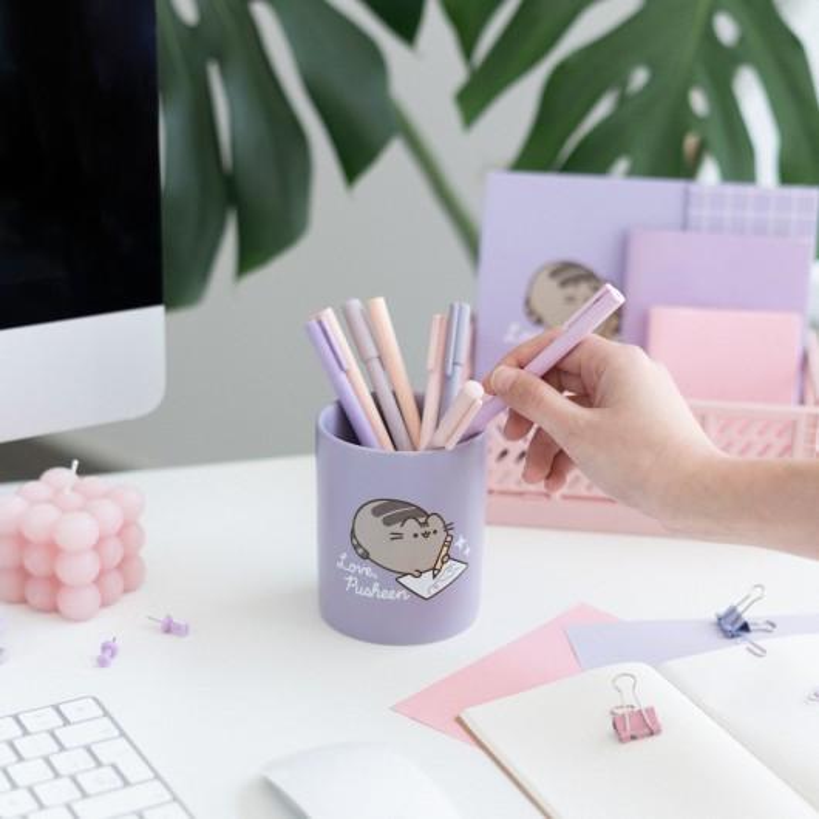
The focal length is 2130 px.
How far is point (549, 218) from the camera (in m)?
1.183
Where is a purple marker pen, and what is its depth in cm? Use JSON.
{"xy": [340, 382], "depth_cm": 101.4}
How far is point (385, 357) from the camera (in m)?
1.030
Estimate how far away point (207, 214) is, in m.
1.371
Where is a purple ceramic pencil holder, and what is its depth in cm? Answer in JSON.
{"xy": [397, 536], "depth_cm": 99.6}
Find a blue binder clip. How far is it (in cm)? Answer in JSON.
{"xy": [744, 625], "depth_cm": 103.9}
